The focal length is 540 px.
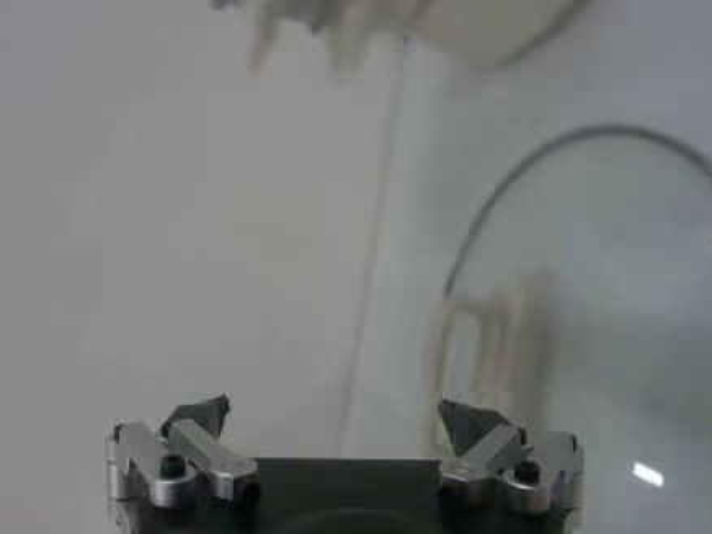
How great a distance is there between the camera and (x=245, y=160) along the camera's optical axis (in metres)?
0.647

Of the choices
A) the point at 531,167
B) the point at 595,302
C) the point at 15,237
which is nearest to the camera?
the point at 595,302

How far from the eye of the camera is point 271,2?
0.309 metres

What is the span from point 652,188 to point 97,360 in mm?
591

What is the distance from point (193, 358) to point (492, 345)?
399 millimetres

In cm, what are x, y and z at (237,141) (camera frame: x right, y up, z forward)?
(-14.4, 15.2, 64.4)

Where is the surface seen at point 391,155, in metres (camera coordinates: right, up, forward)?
(0.041, 0.133, 0.655)

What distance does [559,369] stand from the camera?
0.312 meters

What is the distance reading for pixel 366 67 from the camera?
0.675 meters

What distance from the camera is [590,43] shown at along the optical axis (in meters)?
0.327

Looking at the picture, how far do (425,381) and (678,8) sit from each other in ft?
1.048

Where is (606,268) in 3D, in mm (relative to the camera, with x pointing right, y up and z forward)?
(130, -1, 289)

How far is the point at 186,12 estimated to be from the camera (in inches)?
24.55

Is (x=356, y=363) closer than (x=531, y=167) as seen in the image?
No

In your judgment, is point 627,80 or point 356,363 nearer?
point 627,80

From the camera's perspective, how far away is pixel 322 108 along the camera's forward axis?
0.665 meters

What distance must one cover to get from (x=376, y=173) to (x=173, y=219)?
25.7 centimetres

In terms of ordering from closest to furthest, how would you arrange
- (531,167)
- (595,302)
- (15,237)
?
(595,302)
(531,167)
(15,237)

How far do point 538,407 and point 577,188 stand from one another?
130 millimetres

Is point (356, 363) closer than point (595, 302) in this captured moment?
No

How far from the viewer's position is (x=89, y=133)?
1.981 feet

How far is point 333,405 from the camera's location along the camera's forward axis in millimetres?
690

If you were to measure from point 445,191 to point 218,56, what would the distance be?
33.8 cm
